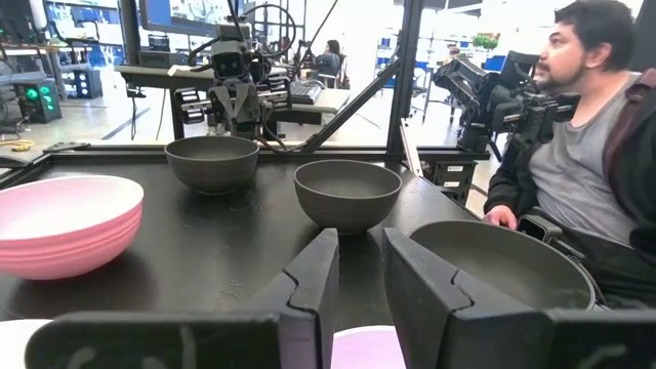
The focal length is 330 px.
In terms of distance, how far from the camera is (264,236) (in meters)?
0.451

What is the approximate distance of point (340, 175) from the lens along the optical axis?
533 millimetres

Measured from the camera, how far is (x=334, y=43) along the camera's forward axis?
3720 millimetres

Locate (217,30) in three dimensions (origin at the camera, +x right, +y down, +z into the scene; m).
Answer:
(-0.191, -0.267, 0.558)

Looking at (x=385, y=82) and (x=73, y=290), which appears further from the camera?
(x=385, y=82)

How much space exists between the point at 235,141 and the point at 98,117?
16.257ft

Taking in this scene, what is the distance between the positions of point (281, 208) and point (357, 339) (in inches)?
13.34

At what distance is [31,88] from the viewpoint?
13.352 ft

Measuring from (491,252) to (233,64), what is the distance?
0.452m

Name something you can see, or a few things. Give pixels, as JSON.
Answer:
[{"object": "person", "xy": [584, 144]}]

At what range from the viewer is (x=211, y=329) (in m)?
0.035

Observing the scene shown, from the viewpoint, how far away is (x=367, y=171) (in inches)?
20.69

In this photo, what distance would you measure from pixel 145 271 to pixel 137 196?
0.281 ft

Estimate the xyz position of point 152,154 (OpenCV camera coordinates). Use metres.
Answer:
(-0.385, -0.073, 0.712)

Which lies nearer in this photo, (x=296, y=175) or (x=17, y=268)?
(x=17, y=268)

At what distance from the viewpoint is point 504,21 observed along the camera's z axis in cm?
382.0

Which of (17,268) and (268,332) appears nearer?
(268,332)

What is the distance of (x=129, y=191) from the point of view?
398 millimetres
